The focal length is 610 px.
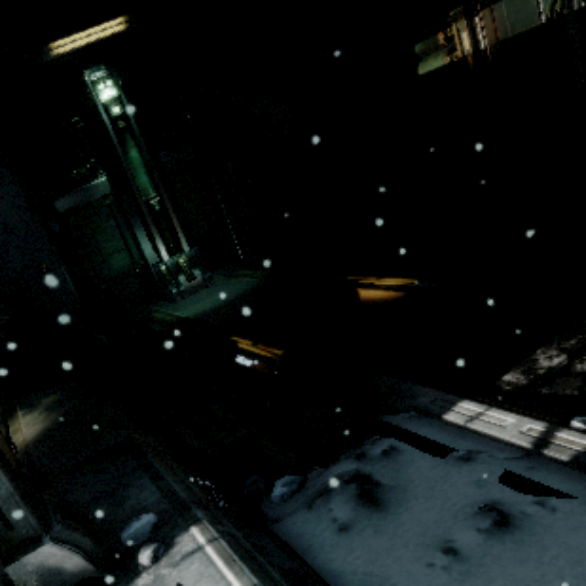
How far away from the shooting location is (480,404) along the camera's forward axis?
3936 millimetres

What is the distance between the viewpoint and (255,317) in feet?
26.2

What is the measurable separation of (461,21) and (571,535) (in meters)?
8.93

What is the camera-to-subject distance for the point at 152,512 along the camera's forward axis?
3.10 meters

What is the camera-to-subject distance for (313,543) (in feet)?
9.78

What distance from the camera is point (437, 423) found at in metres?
3.97

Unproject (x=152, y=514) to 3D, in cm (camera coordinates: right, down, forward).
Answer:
(-72, 115, 293)

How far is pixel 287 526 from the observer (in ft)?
10.5

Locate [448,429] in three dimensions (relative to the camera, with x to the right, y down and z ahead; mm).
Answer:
(950, 875, 3856)

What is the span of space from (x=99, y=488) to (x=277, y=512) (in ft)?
3.83

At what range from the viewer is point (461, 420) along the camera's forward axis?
151 inches

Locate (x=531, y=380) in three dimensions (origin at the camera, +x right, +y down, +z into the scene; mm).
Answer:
(1508, 601, 4124)

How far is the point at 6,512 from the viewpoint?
237 centimetres

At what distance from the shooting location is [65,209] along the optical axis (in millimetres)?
10720
